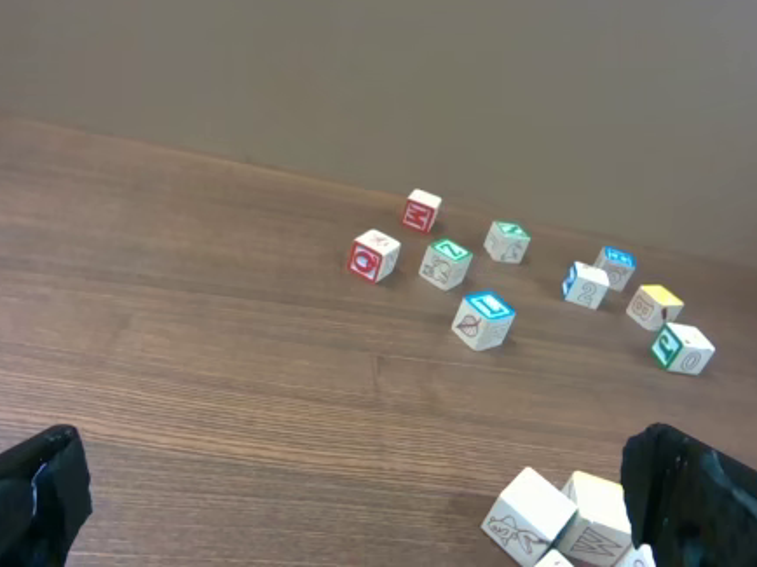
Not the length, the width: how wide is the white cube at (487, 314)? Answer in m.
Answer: about 0.038 m
